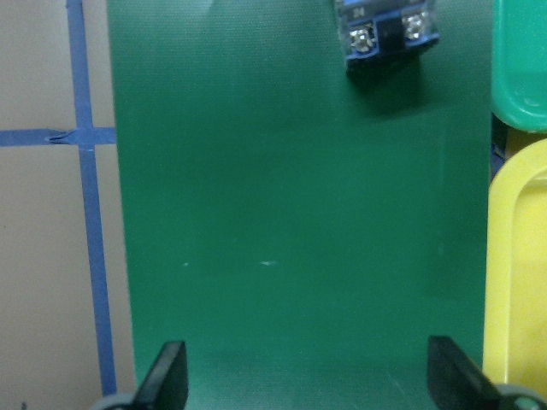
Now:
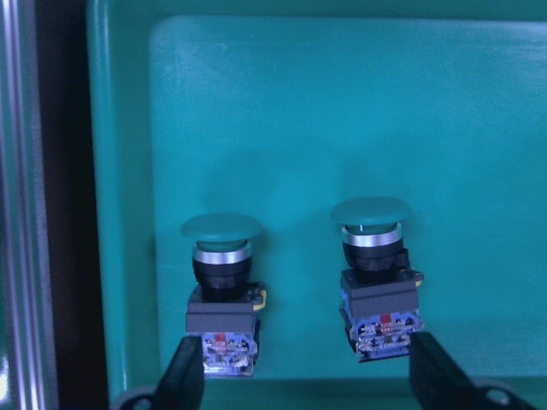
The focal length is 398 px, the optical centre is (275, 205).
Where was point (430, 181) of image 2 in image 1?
out of view
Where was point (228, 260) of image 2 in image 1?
out of view
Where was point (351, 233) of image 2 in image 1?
out of view
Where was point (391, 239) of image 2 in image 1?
out of view
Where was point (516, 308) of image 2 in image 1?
out of view
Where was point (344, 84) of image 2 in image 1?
out of view
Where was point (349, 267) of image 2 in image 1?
out of view
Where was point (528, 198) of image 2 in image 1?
out of view
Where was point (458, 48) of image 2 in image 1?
out of view
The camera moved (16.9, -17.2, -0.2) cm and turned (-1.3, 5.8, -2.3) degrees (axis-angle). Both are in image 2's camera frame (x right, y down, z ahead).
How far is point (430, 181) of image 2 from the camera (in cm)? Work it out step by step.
Match in image 1: out of view, so can't triangulate
Depth by eye ≈ 21.1 cm
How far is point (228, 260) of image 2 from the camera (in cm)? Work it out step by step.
Match in image 1: out of view, so can't triangulate
Depth by eye ≈ 18.8 cm
